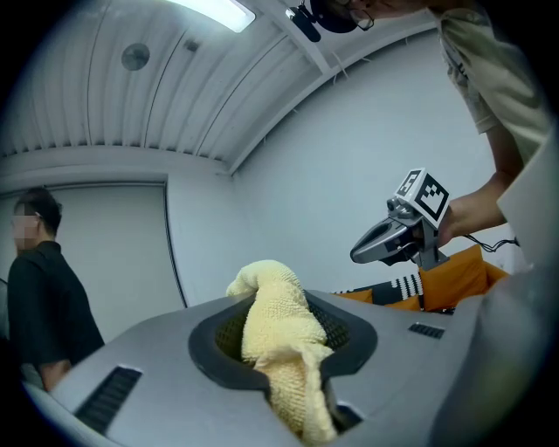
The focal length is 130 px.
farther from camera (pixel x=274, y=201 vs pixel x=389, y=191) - Pixel x=274, y=201
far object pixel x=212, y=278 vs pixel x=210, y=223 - Pixel x=210, y=223
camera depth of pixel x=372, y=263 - 107 cm
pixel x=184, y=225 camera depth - 135 cm
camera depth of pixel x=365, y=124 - 101 cm
